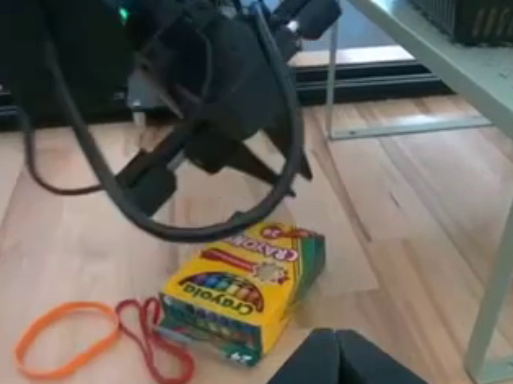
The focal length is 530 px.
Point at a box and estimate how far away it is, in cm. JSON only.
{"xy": [233, 295], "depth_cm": 30.8}
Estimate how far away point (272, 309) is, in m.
0.300
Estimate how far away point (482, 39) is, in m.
0.299
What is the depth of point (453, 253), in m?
0.399
